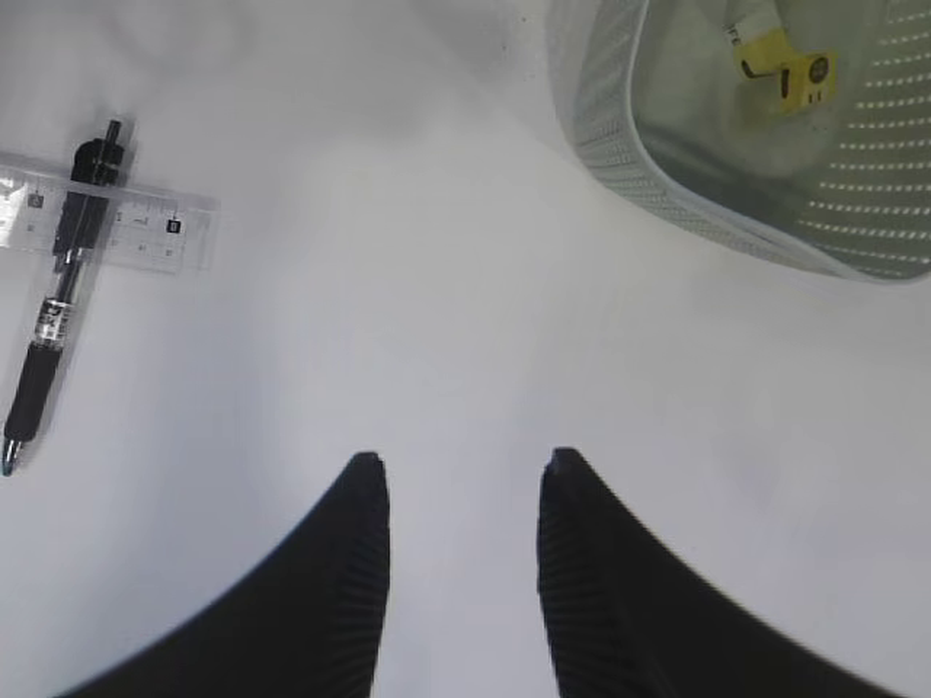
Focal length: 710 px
As seen in the frame, on which horizontal side of the ruler located at (146, 231) are the fingertips?
A) left B) right
B) right
Right or left: which way would the black pen located at (60, 291) need to move to be horizontally centred in the frame?
A) right B) left
A) right
